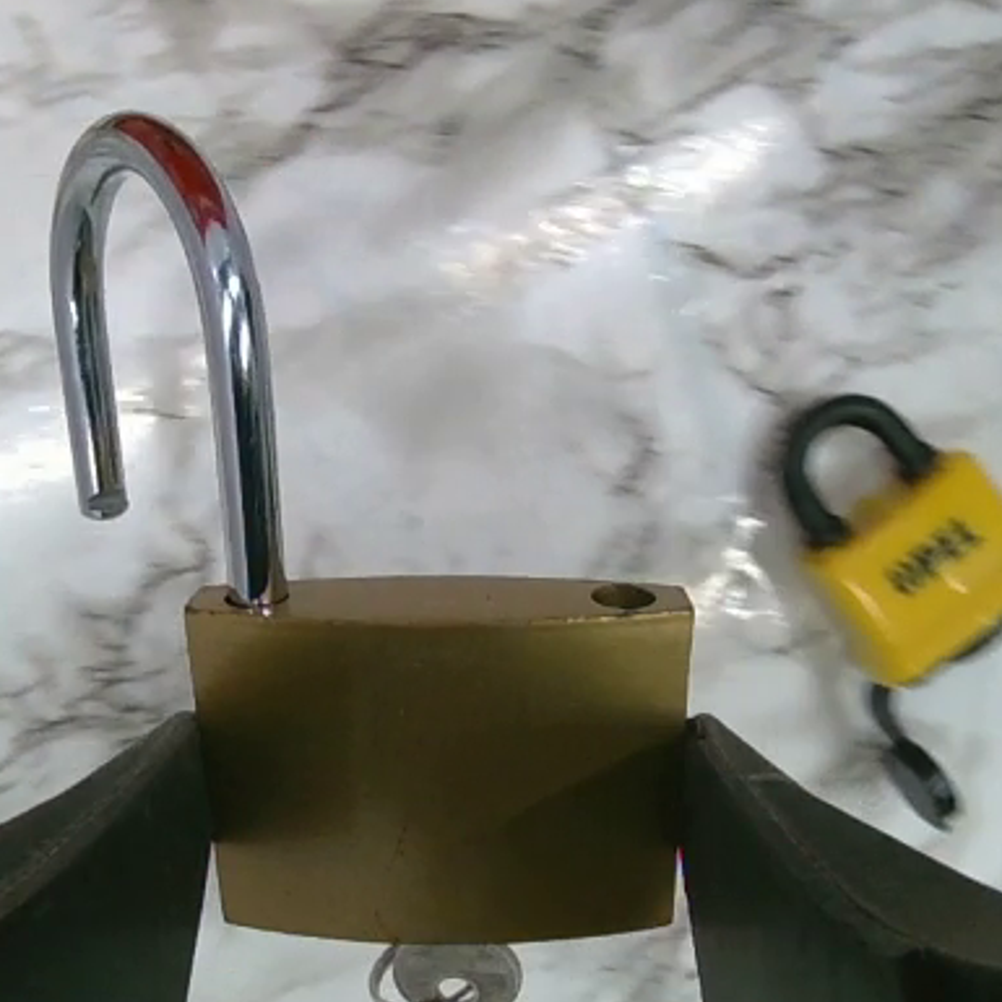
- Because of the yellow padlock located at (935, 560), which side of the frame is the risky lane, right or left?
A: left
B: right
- B: right
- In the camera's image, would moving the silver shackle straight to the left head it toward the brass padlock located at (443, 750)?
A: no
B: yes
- A: no
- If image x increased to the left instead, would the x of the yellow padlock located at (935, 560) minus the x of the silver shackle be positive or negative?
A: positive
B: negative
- B: negative
